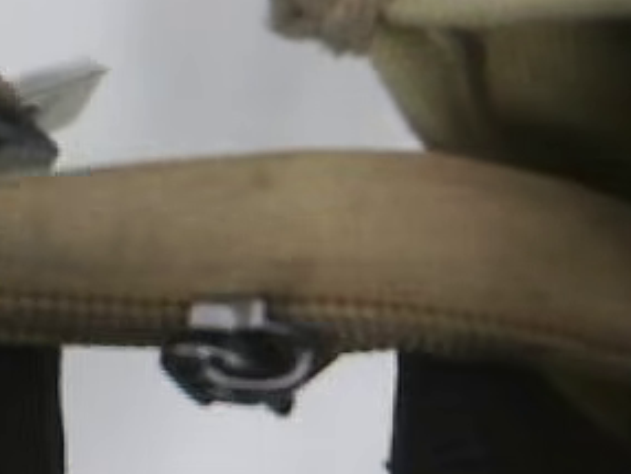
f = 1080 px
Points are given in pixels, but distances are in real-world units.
How distant is pixel (512, 296) from pixel (407, 285)?
=> 9 mm.
Need to know the nearer one: pixel (166, 65) or pixel (345, 243).
=> Pixel (345, 243).
Which of pixel (607, 336) and pixel (356, 126) is the camera farther from?
=> Pixel (356, 126).
Quick check: how far is pixel (166, 65) from pixel (345, 243)?
=> 217 mm.
How far does pixel (407, 285) lie from the point of view of this shot?
=> 90 mm.
how far away is pixel (607, 336) from pixel (356, 126)
=> 192 mm.
